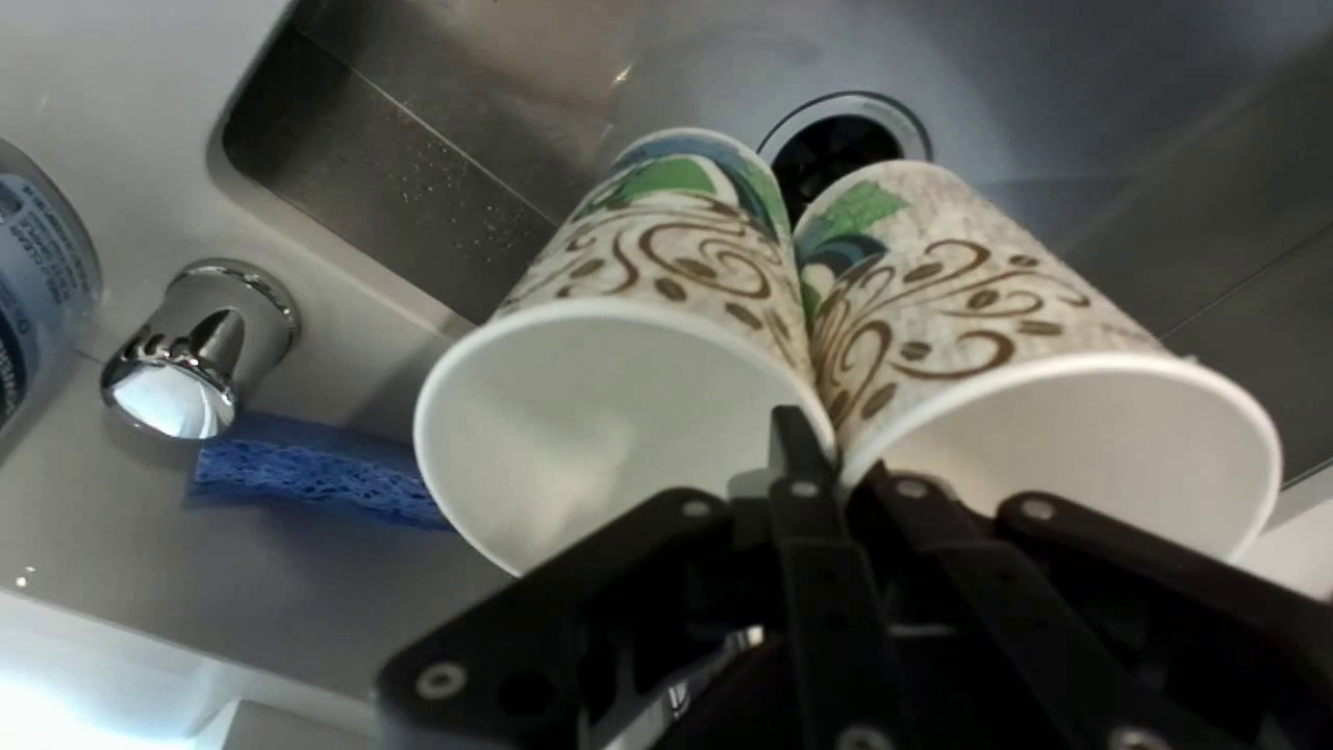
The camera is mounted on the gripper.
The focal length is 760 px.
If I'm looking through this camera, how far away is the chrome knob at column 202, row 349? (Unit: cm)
25.5
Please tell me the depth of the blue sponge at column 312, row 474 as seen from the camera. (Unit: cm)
28.3
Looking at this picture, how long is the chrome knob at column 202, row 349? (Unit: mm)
68
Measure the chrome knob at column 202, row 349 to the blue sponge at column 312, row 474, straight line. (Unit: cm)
5.8
